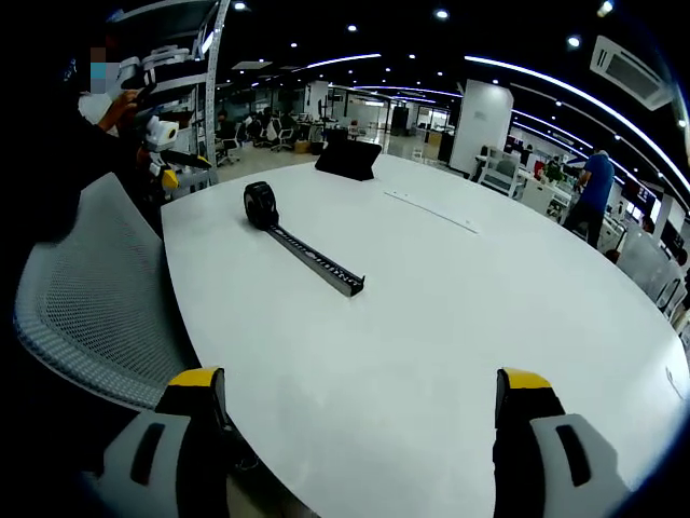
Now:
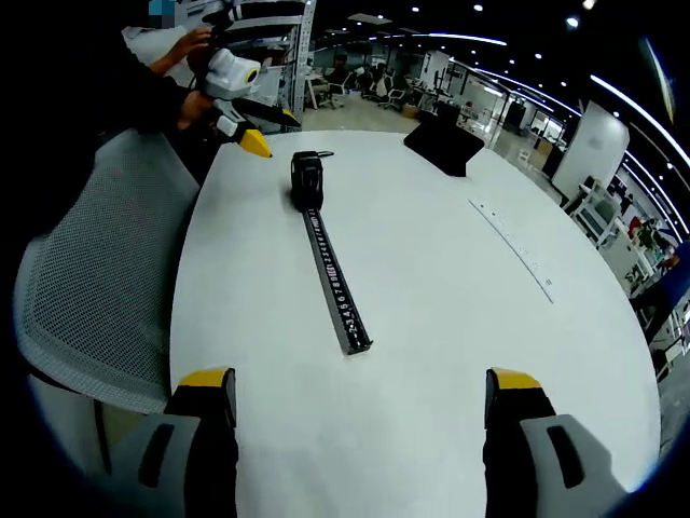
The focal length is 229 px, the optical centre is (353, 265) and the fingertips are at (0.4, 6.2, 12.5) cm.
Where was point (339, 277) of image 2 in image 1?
[318, 256]
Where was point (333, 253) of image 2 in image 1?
[305, 244]
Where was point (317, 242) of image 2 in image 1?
[288, 242]
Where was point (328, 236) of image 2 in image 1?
[295, 237]
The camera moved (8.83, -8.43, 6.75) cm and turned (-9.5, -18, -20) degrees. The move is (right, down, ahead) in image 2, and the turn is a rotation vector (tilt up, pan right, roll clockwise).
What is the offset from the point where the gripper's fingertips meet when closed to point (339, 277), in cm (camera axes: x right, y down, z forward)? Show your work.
Same point in image 1: (318, 256)
Lens distortion: small
With the camera's turn undone = (318, 256) rotated by (9.5, 18, 20) degrees = (401, 219)
Parallax in x = 401 - 339 = 62 px
Pixels from centre = 401 - 353 = 48 px
Depth = (focal length × move right - pixels from centre × move ahead) / parallax = (229 × 8.83 - 48 × 6.75) / 62 = (2022.07 - 324) / 62 = 1698.07 / 62 = 27.4 cm
Right of the camera = (x - centre x) × depth / focal length = (339 - 353) × 27.4 / 229 = -1.7 cm
Down from the camera = (y - centre y) × depth / focal length = (277 - 265) × 27.4 / 229 = 1.4 cm
Offset = (right, down, depth) - fingertips = (-1.7, 1.4, 27.4) - (0.4, 6.2, 12.5) = (-2.1, -4.8, 14.9) cm
Between the fingers? no
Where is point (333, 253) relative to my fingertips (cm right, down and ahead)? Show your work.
Same point in image 1: (305, 244)
Lens distortion: small
With the camera's turn undone = (305, 244) rotated by (9.5, 18, 20) degrees = (393, 203)
Parallax in x = 393 - 333 = 60 px
Pixels from centre = 393 - 353 = 40 px
Depth = (focal length × move right - pixels from centre × move ahead) / parallax = (229 × 8.83 - 40 × 6.75) / 60 = (2022.07 - 270) / 60 = 1752.07 / 60 = 29.2 cm
Right of the camera = (x - centre x) × depth / focal length = (333 - 353) × 29.2 / 229 = -2.6 cm
Down from the camera = (y - centre y) × depth / focal length = (253 - 265) × 29.2 / 229 = -1.5 cm
Offset = (right, down, depth) - fingertips = (-2.6, -1.5, 29.2) - (0.4, 6.2, 12.5) = (-3.0, -7.7, 16.7) cm
Between the fingers? no
